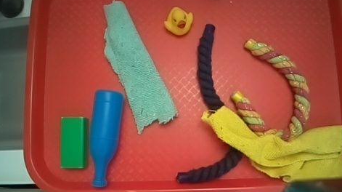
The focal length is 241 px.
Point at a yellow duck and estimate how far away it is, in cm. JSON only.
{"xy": [179, 21], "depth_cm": 29.2}
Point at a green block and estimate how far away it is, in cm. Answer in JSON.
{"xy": [74, 143], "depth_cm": 27.6}
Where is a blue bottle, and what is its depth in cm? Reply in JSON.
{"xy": [105, 133], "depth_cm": 27.0}
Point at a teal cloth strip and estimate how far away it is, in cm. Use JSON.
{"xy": [134, 75], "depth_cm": 29.1}
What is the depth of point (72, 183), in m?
0.282
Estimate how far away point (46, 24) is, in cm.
29.5
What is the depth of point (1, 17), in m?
0.305
